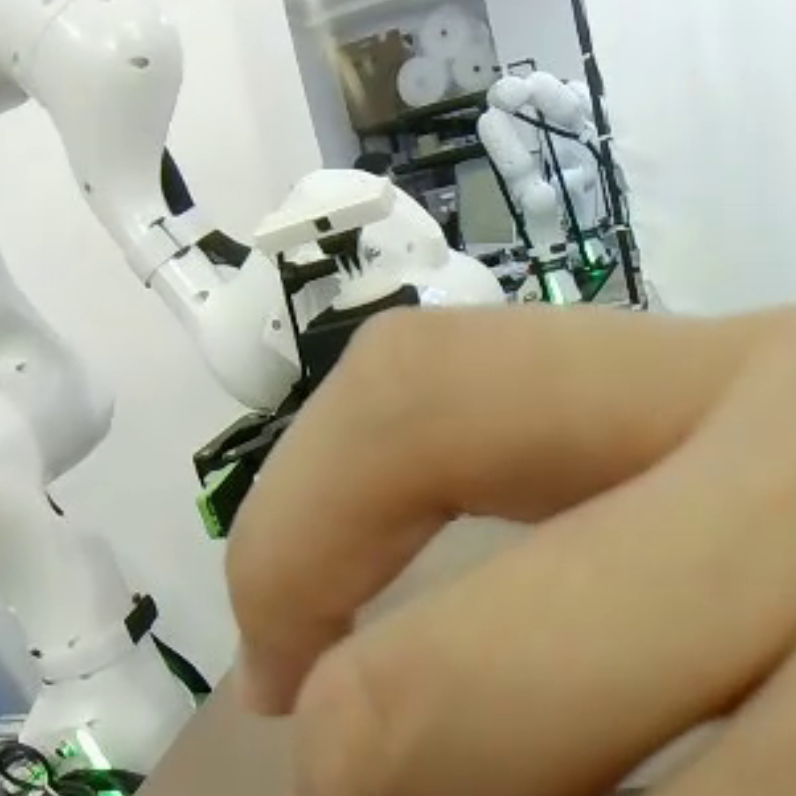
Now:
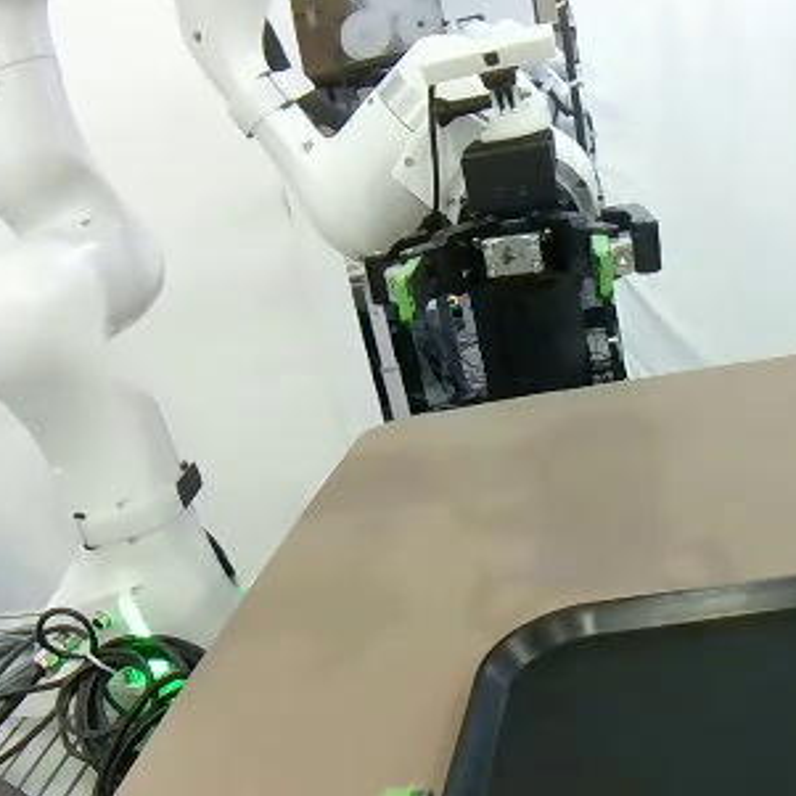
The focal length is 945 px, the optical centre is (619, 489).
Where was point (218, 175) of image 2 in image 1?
hidden
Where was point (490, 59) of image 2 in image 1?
[322, 225]
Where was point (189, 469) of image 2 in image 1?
[142, 602]
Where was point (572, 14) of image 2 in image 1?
[597, 65]
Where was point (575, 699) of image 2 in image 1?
out of view
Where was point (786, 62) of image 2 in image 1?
out of view
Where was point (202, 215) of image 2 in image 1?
hidden
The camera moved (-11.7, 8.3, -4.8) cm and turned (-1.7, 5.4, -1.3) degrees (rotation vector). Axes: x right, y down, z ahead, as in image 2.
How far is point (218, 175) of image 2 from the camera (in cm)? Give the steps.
In image 1: hidden, so can't triangulate
Estimated depth ≈ 153.6 cm
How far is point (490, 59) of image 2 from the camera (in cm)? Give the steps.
In image 1: (322, 225)
Lens distortion: too large to triangulate
Estimated depth ≈ 48.0 cm
